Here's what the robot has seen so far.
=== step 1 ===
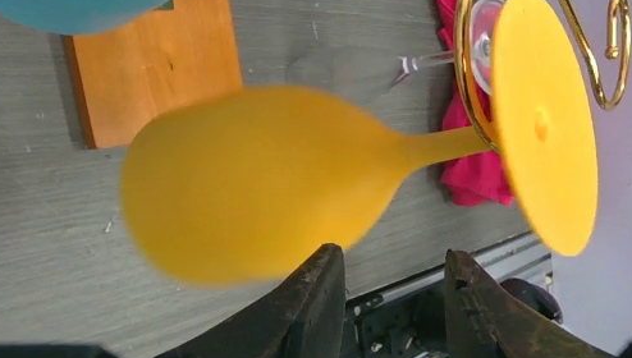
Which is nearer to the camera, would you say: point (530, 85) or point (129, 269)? point (530, 85)
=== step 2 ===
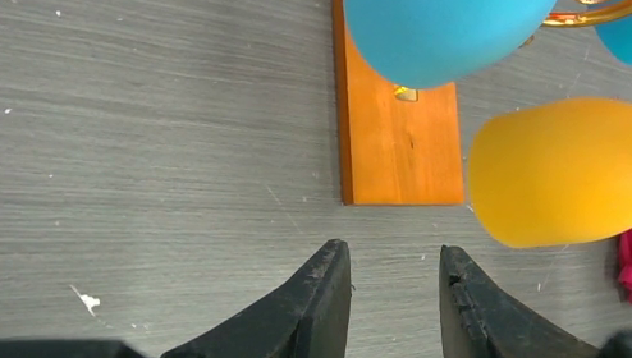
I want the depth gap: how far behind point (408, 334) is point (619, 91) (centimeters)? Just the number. 20.1
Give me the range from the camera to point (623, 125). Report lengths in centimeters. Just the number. 24.2
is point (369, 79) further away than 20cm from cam yep
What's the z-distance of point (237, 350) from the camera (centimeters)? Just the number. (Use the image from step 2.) 8.0
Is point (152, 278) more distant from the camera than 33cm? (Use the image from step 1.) yep
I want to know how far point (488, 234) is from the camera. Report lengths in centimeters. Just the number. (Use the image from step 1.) 71.2
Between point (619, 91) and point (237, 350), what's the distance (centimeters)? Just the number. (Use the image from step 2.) 73.6
